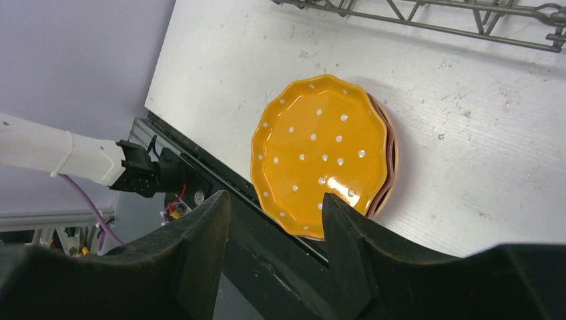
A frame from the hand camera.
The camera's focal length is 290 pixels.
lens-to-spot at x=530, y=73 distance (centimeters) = 27.5
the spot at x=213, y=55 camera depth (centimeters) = 59.9
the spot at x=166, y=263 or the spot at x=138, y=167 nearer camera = spot at x=166, y=263
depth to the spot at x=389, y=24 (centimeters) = 36.8
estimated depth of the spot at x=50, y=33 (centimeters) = 59.9
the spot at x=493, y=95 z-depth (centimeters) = 29.1
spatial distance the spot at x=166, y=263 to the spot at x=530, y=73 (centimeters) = 35.5
